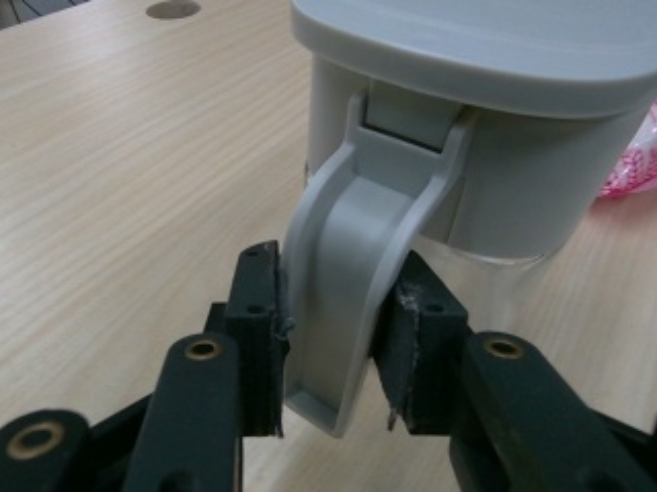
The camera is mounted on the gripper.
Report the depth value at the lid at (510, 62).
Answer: 6.8 cm
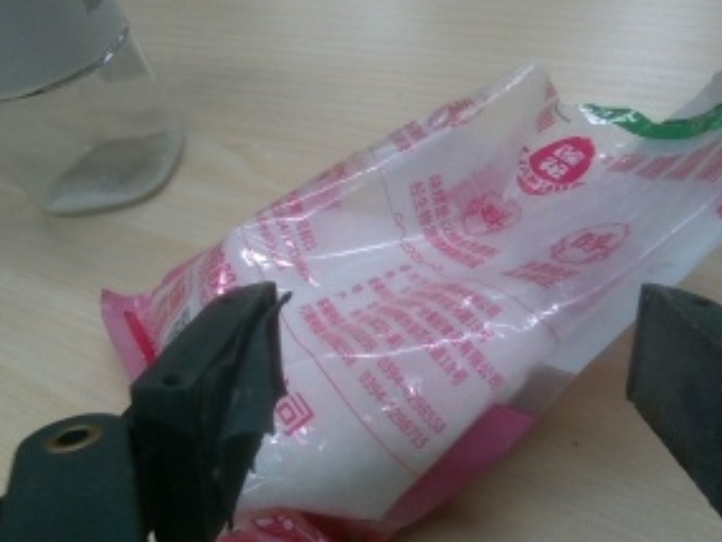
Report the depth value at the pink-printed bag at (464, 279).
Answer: 13.6 cm
